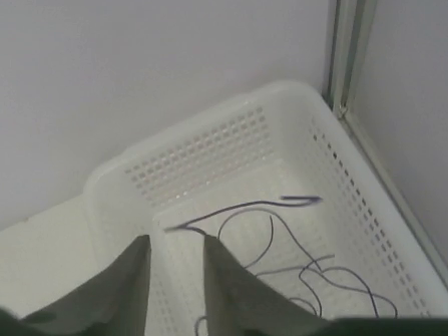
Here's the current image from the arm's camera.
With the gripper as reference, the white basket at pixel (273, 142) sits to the right.
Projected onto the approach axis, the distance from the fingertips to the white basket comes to 26.4 cm.
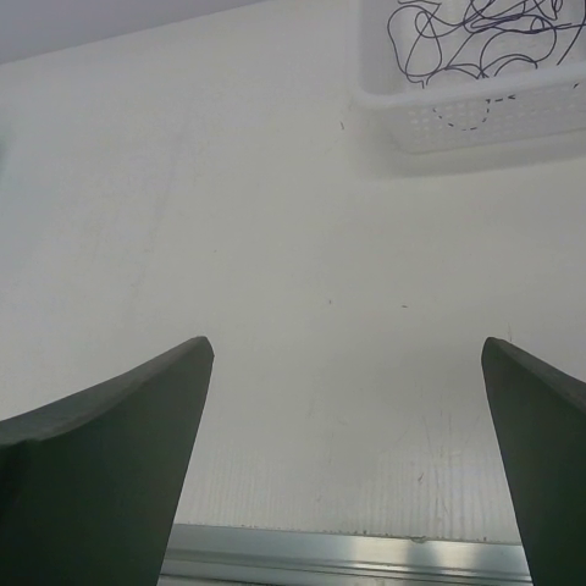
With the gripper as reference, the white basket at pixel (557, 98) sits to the right.
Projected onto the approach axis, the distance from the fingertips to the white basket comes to 31.1 cm.
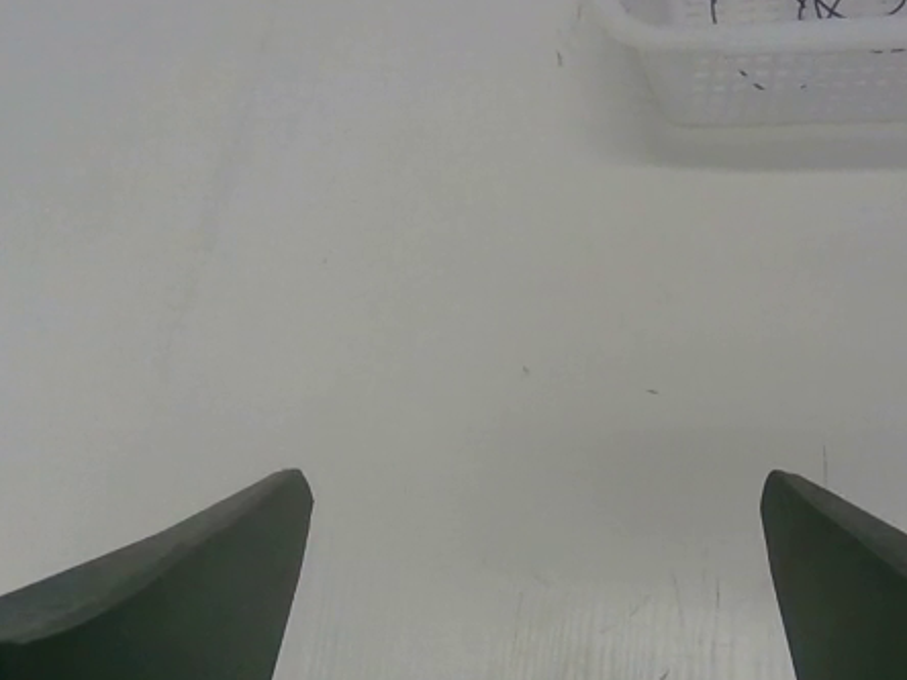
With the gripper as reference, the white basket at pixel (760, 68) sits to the right.
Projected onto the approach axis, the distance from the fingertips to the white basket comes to 31.2 cm.
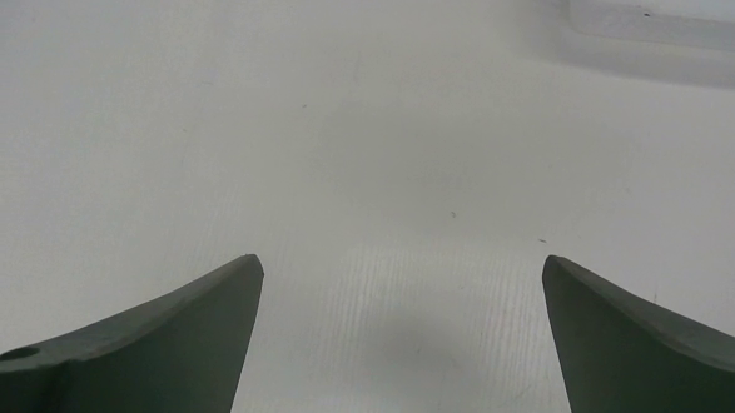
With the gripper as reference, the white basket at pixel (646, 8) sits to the right.
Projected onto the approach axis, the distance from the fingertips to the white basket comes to 20.6 cm.
